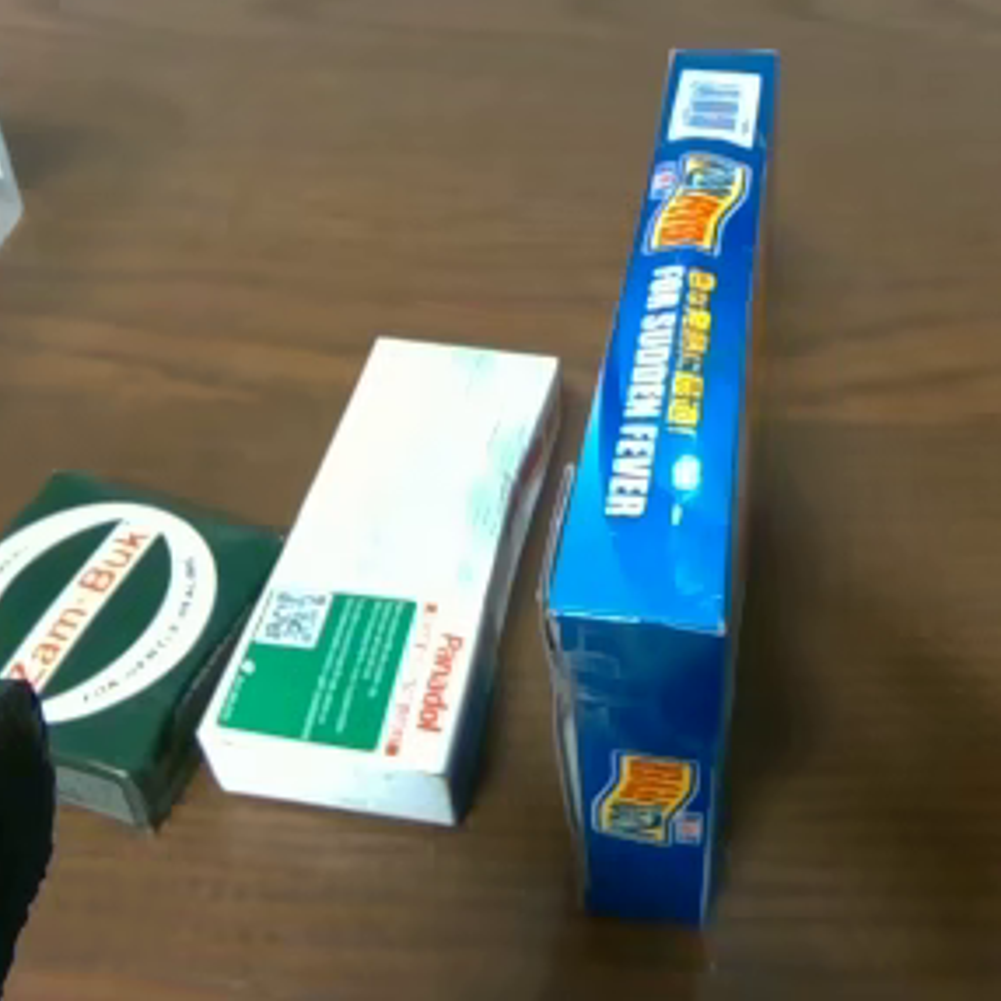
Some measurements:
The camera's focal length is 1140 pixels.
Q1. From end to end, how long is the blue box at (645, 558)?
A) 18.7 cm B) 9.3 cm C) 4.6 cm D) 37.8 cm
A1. A) 18.7 cm

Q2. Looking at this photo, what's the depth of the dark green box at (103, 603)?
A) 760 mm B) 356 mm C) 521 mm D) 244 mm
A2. D) 244 mm

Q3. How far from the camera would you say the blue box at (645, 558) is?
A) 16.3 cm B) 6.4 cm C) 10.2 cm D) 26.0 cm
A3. A) 16.3 cm

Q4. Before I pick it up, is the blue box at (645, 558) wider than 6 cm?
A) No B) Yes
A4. A) No

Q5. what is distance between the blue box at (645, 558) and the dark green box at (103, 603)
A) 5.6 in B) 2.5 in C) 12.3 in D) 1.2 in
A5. A) 5.6 in

